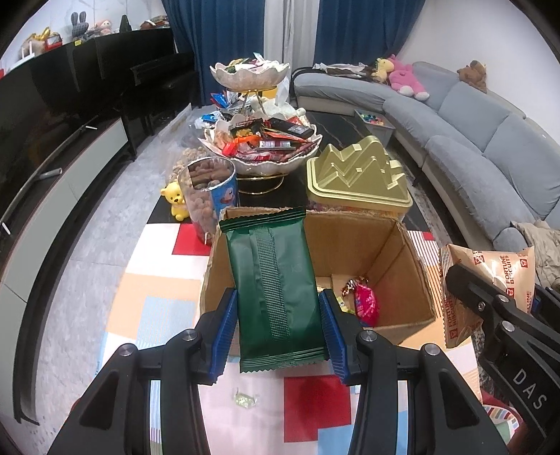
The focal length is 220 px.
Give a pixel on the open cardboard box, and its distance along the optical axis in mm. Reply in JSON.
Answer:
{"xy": [399, 252], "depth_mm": 264}

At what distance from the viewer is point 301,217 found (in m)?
0.134

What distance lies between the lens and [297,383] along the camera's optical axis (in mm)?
258

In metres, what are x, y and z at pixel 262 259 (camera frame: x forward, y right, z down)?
(0.122, -0.010, 0.018)

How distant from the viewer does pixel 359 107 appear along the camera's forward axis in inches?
62.94

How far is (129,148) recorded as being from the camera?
134.4cm

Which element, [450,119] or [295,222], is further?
[450,119]

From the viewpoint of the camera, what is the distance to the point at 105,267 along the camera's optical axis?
2.663 feet

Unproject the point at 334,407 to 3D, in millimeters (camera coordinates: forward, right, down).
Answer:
(230, 79, 255)

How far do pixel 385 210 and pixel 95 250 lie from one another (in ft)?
4.206

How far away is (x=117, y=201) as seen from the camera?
1115 mm

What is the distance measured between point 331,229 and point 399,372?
0.766ft

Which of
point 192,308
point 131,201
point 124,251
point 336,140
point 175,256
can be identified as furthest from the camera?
point 131,201

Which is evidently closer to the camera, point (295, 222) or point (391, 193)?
point (295, 222)

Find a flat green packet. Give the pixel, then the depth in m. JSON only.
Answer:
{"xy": [277, 295], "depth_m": 0.115}

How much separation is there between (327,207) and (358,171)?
85 millimetres

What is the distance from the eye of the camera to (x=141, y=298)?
12.96 inches

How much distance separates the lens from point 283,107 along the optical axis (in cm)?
69.6

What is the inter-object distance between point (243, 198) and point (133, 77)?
4.536 feet
